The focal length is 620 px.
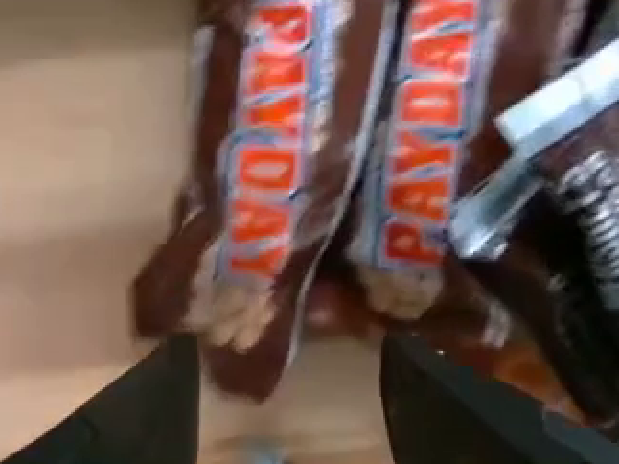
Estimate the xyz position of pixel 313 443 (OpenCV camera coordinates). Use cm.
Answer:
(0.1, 5.3, 15.5)

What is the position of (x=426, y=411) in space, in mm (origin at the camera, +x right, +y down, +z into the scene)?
(16, 25, 87)

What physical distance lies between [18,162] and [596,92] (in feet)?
0.398

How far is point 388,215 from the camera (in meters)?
0.131

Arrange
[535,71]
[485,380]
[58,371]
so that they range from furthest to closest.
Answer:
[58,371] → [535,71] → [485,380]

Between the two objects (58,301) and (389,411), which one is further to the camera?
(58,301)

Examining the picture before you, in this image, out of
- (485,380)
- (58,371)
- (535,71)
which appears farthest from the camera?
(58,371)

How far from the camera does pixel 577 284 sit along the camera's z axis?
129 millimetres

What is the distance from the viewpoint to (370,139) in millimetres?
131

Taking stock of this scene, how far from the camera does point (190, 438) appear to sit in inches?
3.59

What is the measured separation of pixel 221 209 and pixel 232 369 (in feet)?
0.115

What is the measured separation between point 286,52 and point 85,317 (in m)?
0.077

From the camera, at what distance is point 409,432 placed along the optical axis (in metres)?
0.092

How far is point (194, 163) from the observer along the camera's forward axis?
0.129 m

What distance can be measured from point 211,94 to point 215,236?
2.9 centimetres

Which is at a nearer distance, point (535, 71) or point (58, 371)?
point (535, 71)

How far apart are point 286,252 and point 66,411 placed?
2.75 inches

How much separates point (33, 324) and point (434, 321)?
0.304ft

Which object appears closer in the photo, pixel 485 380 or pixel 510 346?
pixel 485 380

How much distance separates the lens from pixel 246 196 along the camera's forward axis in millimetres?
125

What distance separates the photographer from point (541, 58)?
0.405 ft

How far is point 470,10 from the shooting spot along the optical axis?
127mm

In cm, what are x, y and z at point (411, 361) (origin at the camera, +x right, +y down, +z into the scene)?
(1.5, 1.9, 9.3)
